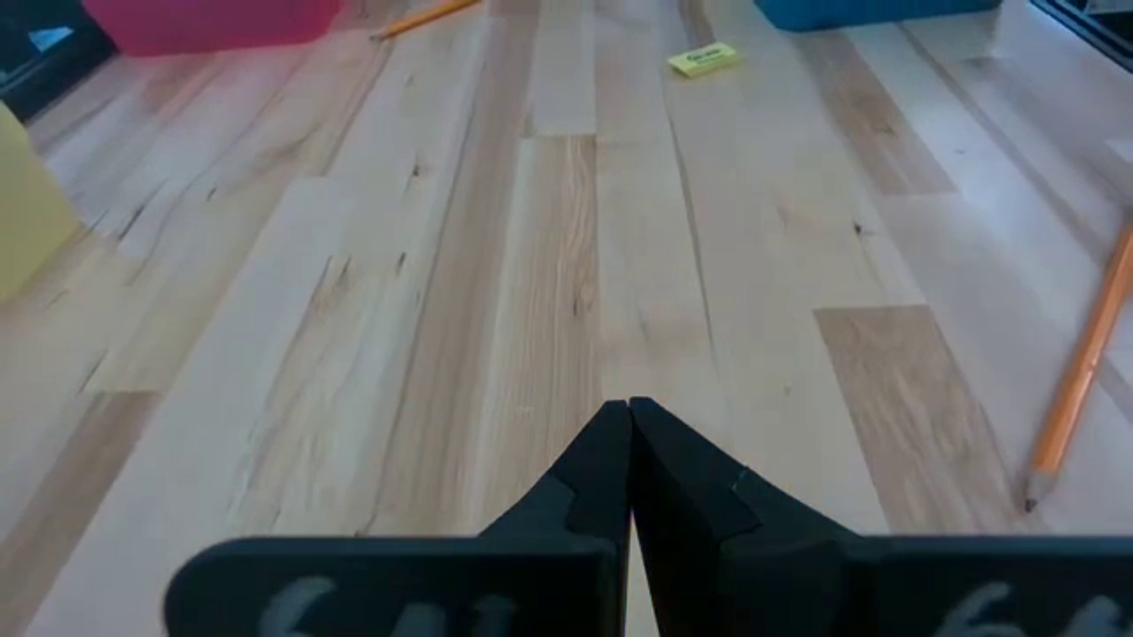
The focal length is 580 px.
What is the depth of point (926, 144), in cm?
30.6
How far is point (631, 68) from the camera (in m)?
0.389
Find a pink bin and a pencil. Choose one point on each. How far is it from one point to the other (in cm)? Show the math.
Pink bin: pixel (154, 27), depth ≈ 45.0 cm
Pencil: pixel (1064, 414), depth ≈ 19.2 cm
Gap across the image ≈ 56.5 cm
Depth gap = 45.0 − 19.2 = 25.8 cm
Distance = √(gap across the image² + depth gap²) = √(56.5² + 25.8²) = 62.1 cm
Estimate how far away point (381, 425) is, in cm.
21.1
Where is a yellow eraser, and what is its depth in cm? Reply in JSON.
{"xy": [714, 55], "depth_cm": 38.5}
